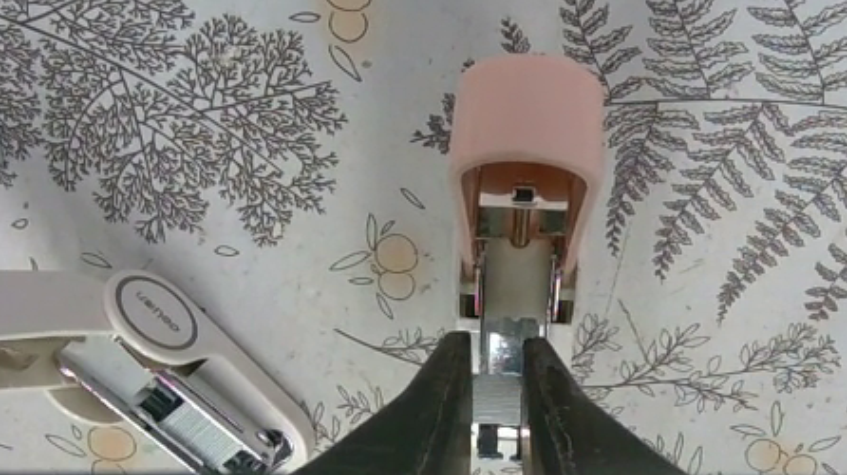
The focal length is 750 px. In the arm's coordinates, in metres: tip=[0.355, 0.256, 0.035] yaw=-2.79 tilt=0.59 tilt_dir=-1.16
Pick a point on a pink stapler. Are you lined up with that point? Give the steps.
Pink stapler: at (525, 177)
Spot straight below the gripper: (499, 339)
Error right in the image ≈ 0.006 m
Error up in the image ≈ 0.042 m
Image right, in the arm's axes = (cos(yaw), sin(yaw)) = (cos(-2.79), sin(-2.79)) = (-0.939, -0.344)
Image up, in the arm's axes = (-sin(yaw), cos(yaw)) = (0.344, -0.939)
Move = error right × image right + error up × image up = 0.006 × (-0.939, -0.344) + 0.042 × (0.344, -0.939) = (0.009, -0.042) m
Goal = tip + move = (0.355, 0.256) + (0.009, -0.042) = (0.364, 0.214) m
Distance to move = √(0.009² + (-0.042)²) = 0.043 m
Lined up (within 0.02 m)? 0.043 ≥ 0.02, so no
